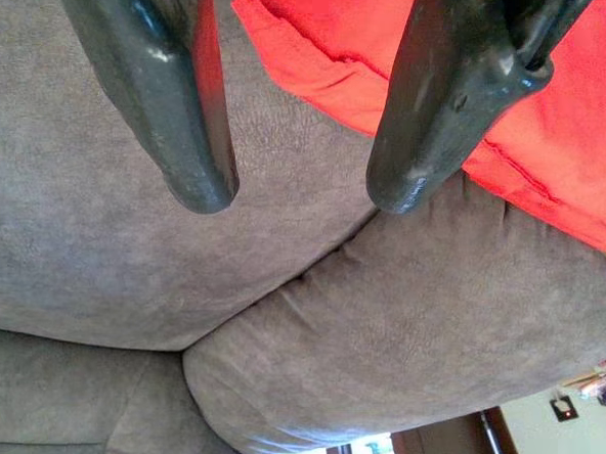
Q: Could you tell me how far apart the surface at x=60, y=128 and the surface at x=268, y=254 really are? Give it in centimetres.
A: 21.2 centimetres
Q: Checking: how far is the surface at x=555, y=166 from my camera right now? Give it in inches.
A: 8.6 inches
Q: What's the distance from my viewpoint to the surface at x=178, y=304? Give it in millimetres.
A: 469 millimetres
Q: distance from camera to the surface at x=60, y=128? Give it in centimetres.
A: 26.7 centimetres
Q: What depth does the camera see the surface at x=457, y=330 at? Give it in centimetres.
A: 35.6 centimetres
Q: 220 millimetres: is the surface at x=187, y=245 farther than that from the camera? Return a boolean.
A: true
